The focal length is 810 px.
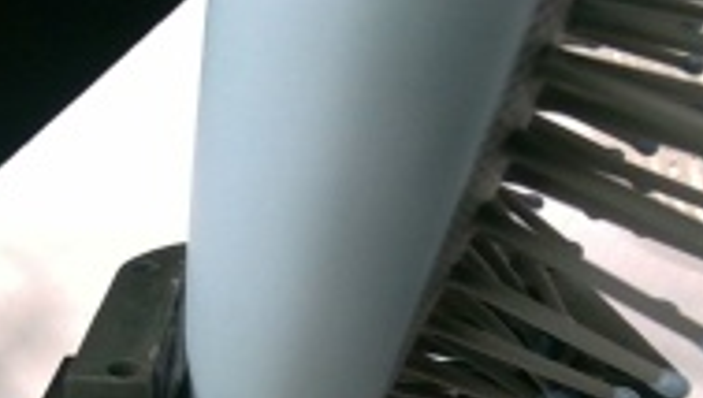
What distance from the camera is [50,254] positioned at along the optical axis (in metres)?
0.42

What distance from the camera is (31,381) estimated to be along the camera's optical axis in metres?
0.35

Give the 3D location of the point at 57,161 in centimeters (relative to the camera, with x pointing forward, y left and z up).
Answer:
(50.4, 18.7, 2.4)

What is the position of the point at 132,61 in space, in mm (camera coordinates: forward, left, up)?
(571, 155, 96)

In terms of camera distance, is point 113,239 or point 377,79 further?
point 113,239

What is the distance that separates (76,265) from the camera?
405 millimetres

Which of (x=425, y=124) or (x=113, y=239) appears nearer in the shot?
(x=425, y=124)

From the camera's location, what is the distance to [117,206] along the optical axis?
432mm

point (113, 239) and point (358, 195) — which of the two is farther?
point (113, 239)

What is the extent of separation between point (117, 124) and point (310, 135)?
0.48m

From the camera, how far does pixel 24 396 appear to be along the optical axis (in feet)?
1.13

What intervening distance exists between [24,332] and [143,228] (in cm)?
7.8

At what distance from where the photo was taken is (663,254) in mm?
265

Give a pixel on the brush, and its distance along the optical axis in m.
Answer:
(362, 180), 0.055 m

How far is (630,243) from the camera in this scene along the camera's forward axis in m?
0.28

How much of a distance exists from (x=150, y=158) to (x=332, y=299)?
0.41 meters

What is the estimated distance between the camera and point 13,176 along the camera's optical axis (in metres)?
0.51

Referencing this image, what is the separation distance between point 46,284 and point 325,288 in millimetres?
379

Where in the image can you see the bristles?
(678, 195)
